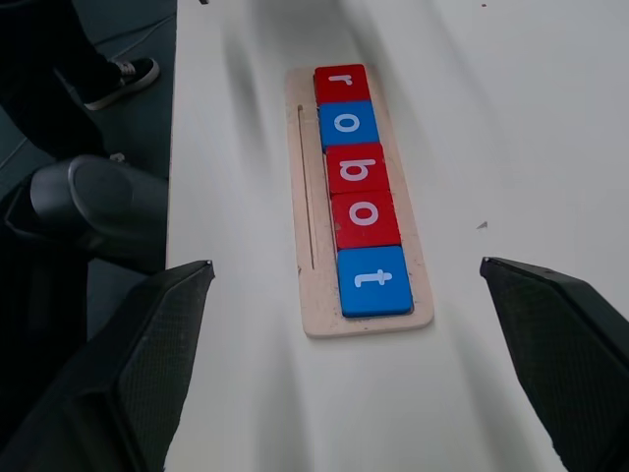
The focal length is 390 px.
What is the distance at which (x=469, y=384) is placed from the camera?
6.74 inches

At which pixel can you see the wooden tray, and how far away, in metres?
(308, 285), 0.191 metres

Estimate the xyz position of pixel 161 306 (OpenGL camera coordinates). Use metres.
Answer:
(-0.027, -0.013, -0.071)

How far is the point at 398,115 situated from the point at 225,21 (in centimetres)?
14.7

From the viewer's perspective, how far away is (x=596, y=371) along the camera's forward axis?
6.4cm

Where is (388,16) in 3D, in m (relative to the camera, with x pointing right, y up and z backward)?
(0.057, 0.155, -0.275)

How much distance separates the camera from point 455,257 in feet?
0.649

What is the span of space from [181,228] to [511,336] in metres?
0.170

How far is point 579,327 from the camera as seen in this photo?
68mm

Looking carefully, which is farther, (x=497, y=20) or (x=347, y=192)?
(x=497, y=20)

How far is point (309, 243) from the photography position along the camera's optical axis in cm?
19.9

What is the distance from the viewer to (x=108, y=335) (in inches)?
2.54

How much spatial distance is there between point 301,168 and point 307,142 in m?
0.018

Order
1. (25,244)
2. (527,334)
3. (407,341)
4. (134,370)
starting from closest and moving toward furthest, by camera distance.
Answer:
(134,370) → (527,334) → (407,341) → (25,244)

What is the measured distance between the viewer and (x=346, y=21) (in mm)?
274

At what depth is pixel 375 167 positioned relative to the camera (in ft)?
0.686

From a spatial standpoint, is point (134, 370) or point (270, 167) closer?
point (134, 370)

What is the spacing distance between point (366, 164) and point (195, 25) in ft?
0.574
